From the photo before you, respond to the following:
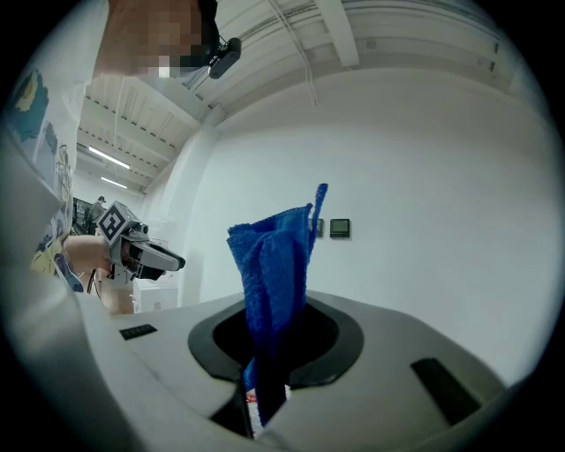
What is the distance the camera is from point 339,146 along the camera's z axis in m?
0.658

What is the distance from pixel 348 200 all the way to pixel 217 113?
79.46 inches

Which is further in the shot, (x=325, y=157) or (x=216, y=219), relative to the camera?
(x=216, y=219)

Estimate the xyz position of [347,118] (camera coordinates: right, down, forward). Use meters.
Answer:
(0.417, -0.680, 0.677)

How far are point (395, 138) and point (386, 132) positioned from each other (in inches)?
2.38

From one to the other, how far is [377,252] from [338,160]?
19.60 inches

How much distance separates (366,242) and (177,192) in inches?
63.32

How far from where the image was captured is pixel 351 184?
581 millimetres

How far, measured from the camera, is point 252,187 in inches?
34.97

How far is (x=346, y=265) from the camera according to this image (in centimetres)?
50.8

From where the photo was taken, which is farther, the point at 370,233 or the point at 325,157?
the point at 325,157

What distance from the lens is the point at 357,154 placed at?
0.598m

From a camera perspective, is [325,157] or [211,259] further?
[211,259]

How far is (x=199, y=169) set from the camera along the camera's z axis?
1.328 meters

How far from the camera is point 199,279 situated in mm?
943

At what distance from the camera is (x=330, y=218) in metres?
0.594

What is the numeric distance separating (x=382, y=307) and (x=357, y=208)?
16.56 inches

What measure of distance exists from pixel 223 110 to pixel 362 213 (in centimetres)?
215.0

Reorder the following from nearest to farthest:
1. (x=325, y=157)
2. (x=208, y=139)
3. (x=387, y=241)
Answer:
1. (x=387, y=241)
2. (x=325, y=157)
3. (x=208, y=139)

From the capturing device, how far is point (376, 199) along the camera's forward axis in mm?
511

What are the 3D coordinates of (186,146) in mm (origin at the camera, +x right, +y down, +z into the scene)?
(-1230, -992, 1353)

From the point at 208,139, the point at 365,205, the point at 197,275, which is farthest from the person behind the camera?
the point at 208,139

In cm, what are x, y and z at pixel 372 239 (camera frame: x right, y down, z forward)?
(36.8, 6.3, 48.2)
